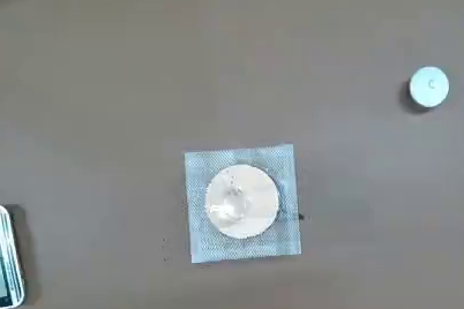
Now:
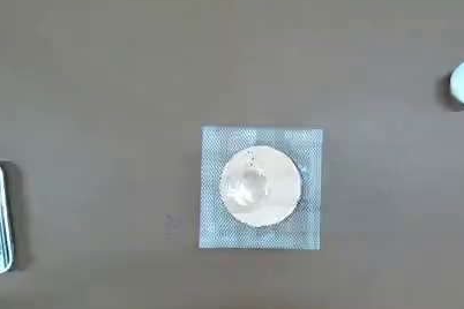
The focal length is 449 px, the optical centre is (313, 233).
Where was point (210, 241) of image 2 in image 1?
[201, 256]
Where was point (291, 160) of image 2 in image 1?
[267, 175]
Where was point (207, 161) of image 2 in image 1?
[191, 184]
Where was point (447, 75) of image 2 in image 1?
[406, 82]
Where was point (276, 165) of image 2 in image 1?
[254, 180]
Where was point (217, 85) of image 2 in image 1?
[197, 115]
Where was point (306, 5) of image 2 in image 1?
[270, 34]
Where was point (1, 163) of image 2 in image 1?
[7, 206]
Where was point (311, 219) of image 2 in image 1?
[291, 227]
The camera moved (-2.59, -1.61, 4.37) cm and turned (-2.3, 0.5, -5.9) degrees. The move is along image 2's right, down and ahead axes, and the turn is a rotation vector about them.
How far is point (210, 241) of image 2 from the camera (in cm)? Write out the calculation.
Match in image 1: (201, 256)
Lens distortion: small
Without the rotation = (201, 256) rotated by (2.3, -0.5, 5.9) degrees = (196, 226)
Shift in y = 226 - 241 = -15 px
Pixels from centre = 226 - 233 = -7 px
Depth = (focal length * move down - pixels from centre * move ahead) / shift = (449 * (-1.61) - (-7) * 4.37) / (-15) = (-722.89 - (-30.59)) / (-15) = -692.3 / (-15) = 46.2 cm
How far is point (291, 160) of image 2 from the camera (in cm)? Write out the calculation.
Match in image 1: (267, 175)
Lens distortion: small
Without the rotation = (267, 175) rotated by (2.3, -0.5, 5.9) degrees = (270, 152)
Shift in x = 270 - 291 = -21 px
Pixels from centre = 270 - 313 = -43 px
Depth = (focal length * move right - pixels from centre * move ahead) / shift = (449 * (-2.59) - (-43) * 4.37) / (-21) = (-1162.91 - (-187.91)) / (-21) = -975 / (-21) = 46.4 cm
